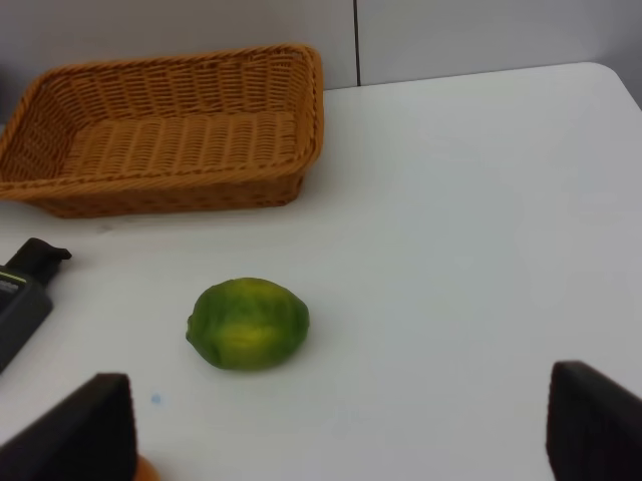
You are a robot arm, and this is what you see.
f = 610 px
Q1. Which way do you tap the green lime-like fruit seen at <248, 323>, right or left in this view, to open the gap between it and the dark bottle seen at <22, 299>?
A1. right

Q2. Were the green lime-like fruit seen at <248, 323> swapped with the dark bottle seen at <22, 299>, would the green lime-like fruit seen at <248, 323> move toward the left side of the frame?
A2. yes

